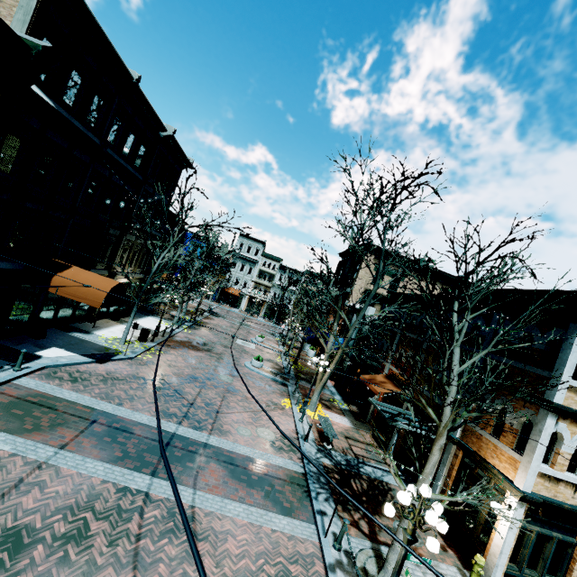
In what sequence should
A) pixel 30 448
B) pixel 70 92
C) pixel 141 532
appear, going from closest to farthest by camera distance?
1. pixel 141 532
2. pixel 30 448
3. pixel 70 92

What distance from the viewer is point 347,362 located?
23969mm

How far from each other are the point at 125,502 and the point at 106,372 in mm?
8000

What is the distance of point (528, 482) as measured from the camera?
8.69 meters

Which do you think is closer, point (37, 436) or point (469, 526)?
point (37, 436)

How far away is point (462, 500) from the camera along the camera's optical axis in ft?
25.0

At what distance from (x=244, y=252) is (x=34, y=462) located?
49616 mm

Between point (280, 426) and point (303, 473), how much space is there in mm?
3454

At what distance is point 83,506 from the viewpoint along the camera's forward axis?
281 inches

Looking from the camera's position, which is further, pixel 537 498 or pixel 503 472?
pixel 503 472

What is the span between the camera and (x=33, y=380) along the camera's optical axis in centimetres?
1141

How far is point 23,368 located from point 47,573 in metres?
8.90

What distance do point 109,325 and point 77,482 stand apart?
14.7 meters

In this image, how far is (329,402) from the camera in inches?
834

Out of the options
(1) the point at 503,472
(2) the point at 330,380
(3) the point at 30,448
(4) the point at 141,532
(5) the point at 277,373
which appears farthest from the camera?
(2) the point at 330,380

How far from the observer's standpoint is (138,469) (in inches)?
351

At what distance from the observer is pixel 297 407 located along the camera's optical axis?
59.2 ft

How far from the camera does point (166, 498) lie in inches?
324

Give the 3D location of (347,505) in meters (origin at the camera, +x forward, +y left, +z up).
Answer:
(10.59, -2.17, -7.96)

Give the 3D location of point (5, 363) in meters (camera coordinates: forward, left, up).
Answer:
(11.57, 11.34, -3.02)

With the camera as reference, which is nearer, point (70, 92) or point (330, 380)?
point (70, 92)

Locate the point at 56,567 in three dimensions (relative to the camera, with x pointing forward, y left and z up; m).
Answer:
(5.74, 4.62, -5.55)

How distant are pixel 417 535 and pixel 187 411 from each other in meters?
10.2
